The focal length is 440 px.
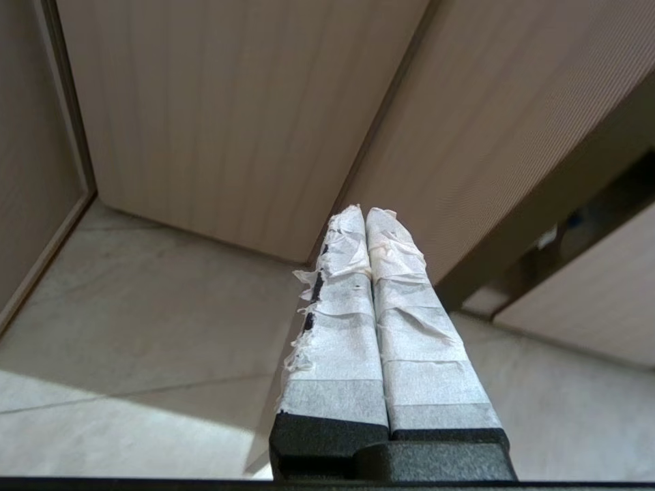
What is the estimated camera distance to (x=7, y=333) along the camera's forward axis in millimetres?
732

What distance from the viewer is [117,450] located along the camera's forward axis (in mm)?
684

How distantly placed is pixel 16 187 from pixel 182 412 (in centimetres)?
43.6

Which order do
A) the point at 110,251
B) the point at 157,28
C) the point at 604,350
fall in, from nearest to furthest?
1. the point at 157,28
2. the point at 110,251
3. the point at 604,350

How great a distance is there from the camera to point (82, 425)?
2.263 ft

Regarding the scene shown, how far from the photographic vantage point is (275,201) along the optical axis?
2.525ft

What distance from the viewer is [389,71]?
0.530 meters

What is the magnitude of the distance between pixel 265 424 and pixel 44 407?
0.351 m

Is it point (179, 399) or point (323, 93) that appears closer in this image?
point (323, 93)

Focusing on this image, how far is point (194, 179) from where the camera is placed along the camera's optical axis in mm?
757

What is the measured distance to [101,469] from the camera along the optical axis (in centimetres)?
67.2

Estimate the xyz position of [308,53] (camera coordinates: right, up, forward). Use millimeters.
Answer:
(-23, 228, 528)

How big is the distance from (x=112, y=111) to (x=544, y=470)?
101.1 cm

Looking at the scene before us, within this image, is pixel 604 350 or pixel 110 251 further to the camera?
pixel 604 350

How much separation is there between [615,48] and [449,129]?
0.632ft

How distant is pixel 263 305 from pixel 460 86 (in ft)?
1.836

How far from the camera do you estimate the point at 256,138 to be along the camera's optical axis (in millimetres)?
654

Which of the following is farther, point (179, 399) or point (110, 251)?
point (110, 251)

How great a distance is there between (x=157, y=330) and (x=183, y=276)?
0.401 feet

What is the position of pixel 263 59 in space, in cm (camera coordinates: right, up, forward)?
(-7.8, 22.7, 54.4)

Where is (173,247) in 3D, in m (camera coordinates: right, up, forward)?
(-0.317, -0.003, 0.914)

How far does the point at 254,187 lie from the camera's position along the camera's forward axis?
74.8cm

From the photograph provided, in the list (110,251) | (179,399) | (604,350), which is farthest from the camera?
(604,350)
